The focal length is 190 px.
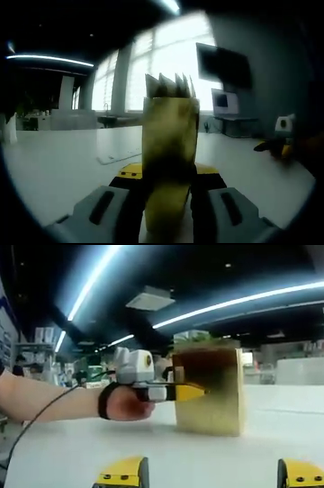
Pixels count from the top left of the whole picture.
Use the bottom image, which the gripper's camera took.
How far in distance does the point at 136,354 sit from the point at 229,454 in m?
0.257

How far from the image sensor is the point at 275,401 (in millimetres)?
543

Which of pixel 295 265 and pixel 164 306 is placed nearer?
pixel 295 265

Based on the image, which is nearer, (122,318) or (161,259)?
(161,259)

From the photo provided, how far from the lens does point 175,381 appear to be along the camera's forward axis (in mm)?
383

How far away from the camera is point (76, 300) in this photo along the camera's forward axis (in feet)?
13.347

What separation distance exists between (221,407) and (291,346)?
17.717ft

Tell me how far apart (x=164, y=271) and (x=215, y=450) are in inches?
139.07

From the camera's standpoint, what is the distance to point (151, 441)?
0.321 meters

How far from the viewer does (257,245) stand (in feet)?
7.400

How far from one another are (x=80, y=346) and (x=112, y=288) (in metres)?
2.988

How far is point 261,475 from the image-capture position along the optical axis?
0.160 metres

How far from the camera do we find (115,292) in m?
3.962

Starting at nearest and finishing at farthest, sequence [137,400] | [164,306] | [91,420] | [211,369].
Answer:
1. [211,369]
2. [137,400]
3. [91,420]
4. [164,306]

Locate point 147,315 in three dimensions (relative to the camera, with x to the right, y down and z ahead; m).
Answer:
(-0.440, -1.342, 5.014)

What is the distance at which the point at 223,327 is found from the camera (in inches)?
203.45

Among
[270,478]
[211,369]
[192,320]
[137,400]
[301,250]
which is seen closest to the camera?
[270,478]

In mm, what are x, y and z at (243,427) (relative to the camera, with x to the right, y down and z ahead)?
(144, 112, 312)

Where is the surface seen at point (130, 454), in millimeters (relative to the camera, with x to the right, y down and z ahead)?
(-55, 129, 266)

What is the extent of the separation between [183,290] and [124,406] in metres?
3.901

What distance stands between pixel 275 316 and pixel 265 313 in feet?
1.107

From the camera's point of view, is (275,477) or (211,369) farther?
(211,369)

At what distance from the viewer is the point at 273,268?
270.5 cm
